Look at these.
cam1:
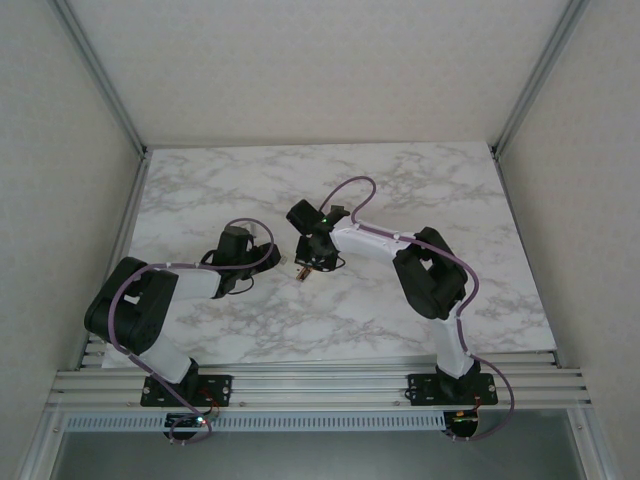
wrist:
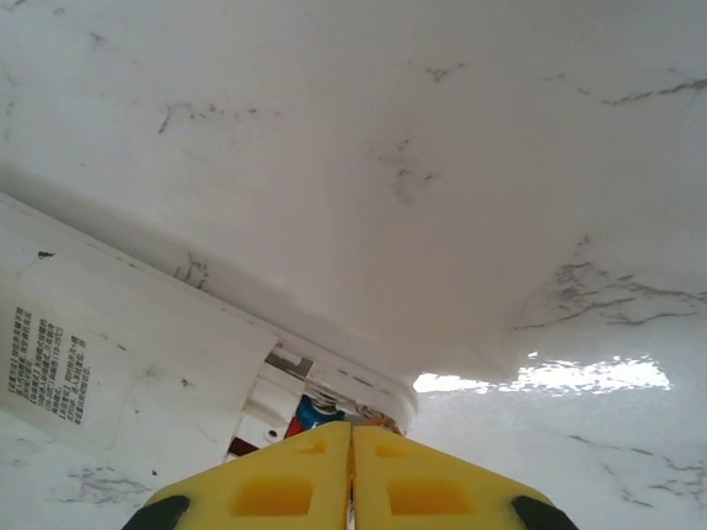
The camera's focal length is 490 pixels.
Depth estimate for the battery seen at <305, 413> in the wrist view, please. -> It's roughly 106 millimetres from the lens.
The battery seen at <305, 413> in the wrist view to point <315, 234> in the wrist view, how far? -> ~39 millimetres
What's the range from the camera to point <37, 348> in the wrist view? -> It's about 111 millimetres away.
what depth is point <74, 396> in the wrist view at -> Depth: 113 millimetres.
